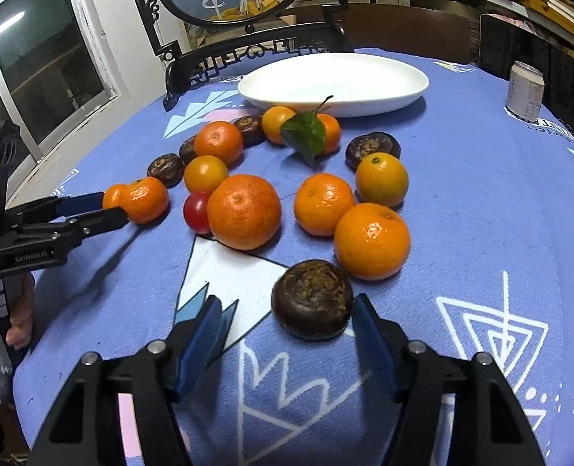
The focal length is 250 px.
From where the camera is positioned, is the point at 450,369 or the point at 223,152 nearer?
the point at 450,369

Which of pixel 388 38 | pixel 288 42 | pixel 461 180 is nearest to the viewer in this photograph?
pixel 461 180

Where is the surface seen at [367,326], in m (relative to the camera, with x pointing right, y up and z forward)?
(0.033, -0.038, 0.093)

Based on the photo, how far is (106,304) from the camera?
0.147 m

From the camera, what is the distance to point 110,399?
0.055 metres

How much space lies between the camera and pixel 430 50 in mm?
699

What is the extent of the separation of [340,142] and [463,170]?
117 millimetres

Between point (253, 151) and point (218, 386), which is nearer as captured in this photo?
point (218, 386)

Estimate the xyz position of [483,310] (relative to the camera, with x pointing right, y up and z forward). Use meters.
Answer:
(0.110, -0.043, 0.101)

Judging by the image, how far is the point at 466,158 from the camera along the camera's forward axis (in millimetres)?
179

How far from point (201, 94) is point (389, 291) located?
0.469 metres

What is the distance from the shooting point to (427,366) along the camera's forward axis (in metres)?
0.062

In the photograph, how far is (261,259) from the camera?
152mm

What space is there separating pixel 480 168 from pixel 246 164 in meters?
0.219

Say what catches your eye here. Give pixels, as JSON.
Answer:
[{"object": "dark water chestnut", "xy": [312, 299]}]

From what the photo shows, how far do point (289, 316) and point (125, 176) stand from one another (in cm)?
28.4

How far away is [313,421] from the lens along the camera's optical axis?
0.088 metres

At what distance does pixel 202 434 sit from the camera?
0.088 meters
